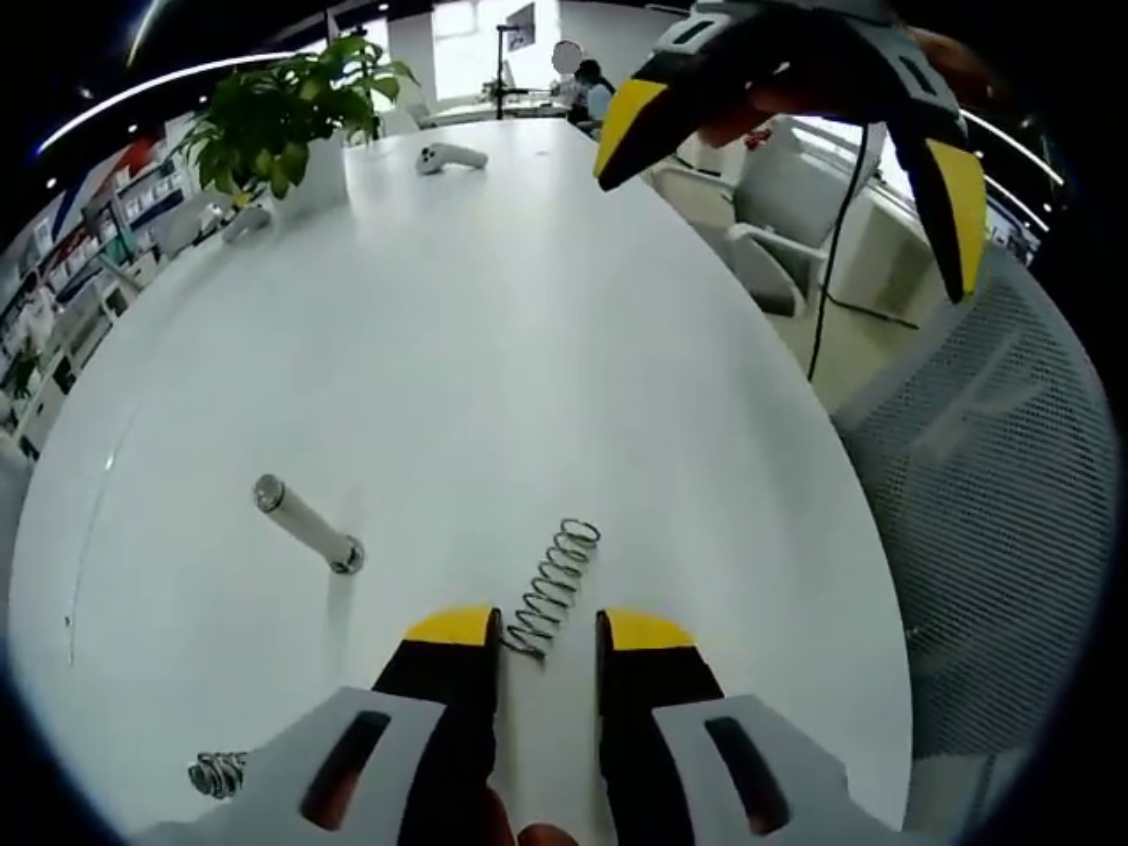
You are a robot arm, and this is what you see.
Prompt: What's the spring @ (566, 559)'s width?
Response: 1.6 centimeters or so.

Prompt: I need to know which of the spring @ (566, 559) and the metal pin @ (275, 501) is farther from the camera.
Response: The spring is the farther one.

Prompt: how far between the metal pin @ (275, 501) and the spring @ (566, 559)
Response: Looks like 10.3 centimeters.

